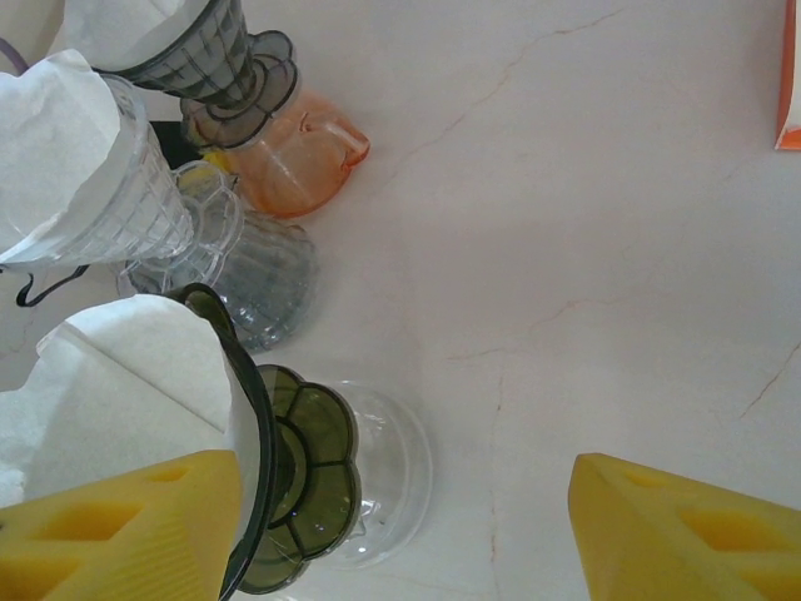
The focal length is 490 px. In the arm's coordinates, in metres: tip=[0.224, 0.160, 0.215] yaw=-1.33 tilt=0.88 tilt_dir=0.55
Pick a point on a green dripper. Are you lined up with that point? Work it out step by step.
Green dripper: pixel (294, 488)
Where the gripper would land if lowered straight down: (529, 482)
Offset right in the picture ≈ -0.089 m
Offset up in the picture ≈ -0.004 m
Picture right, in the arm's axes = (cos(yaw), sin(yaw)) = (cos(-1.33), sin(-1.33)) = (0.238, -0.971)
Picture up, in the arm's axes = (-sin(yaw), cos(yaw)) = (0.971, 0.238)
Move = offset right · picture right + offset up · picture up = -0.089 · (0.238, -0.971) + (-0.004) · (0.971, 0.238) = (-0.025, 0.085) m
Target = tip + move = (0.224, 0.160) + (-0.025, 0.085) = (0.199, 0.245) m
Length of the move = √((-0.025)² + 0.085²) = 0.089 m
Lined up (within 0.02 m)? 0.089 ≥ 0.02, so no
